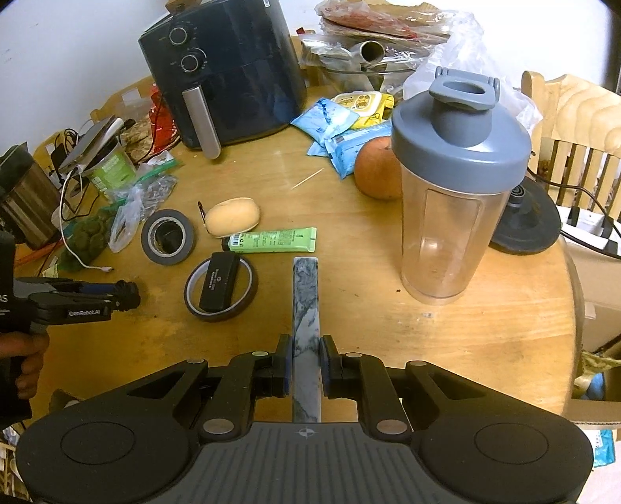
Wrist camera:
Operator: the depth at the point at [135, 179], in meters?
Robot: Somewhere near 0.506m.
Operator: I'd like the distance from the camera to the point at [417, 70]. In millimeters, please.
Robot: It's 318mm away.
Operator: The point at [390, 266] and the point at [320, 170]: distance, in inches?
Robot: 7.7in
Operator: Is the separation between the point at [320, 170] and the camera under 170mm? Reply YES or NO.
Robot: NO
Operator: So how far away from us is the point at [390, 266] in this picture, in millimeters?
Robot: 302mm from the camera.
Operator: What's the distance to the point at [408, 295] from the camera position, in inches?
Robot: Approximately 11.0in.
